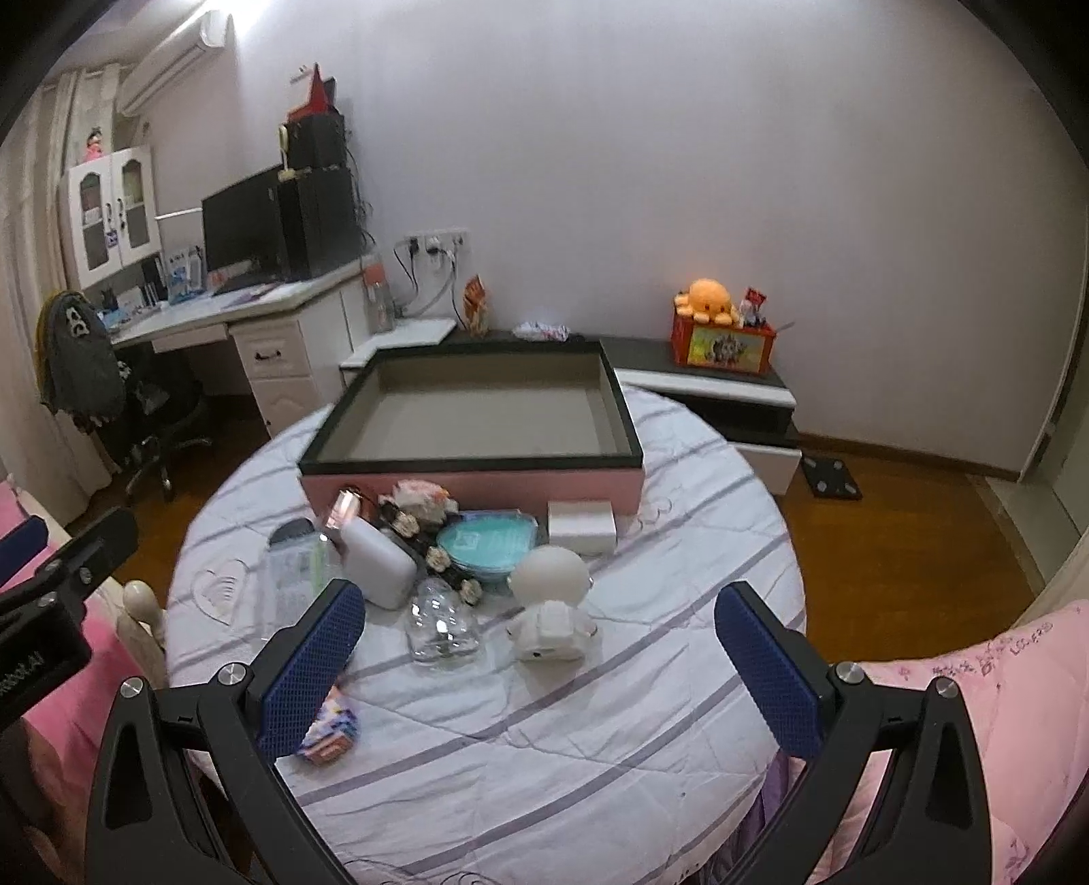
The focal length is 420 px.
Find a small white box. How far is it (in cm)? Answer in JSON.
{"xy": [582, 527], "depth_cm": 30.4}
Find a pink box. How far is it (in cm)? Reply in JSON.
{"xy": [476, 485], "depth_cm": 31.8}
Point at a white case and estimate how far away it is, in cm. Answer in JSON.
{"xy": [378, 568], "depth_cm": 25.7}
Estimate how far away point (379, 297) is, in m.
1.370
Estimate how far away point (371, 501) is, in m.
0.322
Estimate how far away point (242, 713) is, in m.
0.053
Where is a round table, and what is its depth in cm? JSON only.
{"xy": [612, 714], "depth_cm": 20.9}
